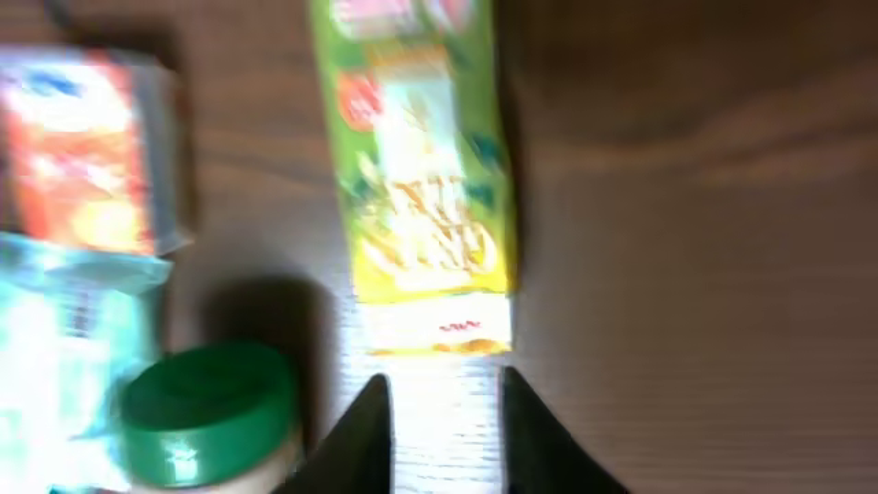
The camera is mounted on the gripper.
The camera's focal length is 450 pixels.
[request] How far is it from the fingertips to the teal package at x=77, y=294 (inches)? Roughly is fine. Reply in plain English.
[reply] About 7 inches.
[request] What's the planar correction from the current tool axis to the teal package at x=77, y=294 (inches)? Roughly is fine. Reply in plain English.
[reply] Go 6 inches left and 1 inch down.
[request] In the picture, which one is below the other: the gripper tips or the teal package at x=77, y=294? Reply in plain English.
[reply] In the picture, the gripper tips are below the teal package at x=77, y=294.
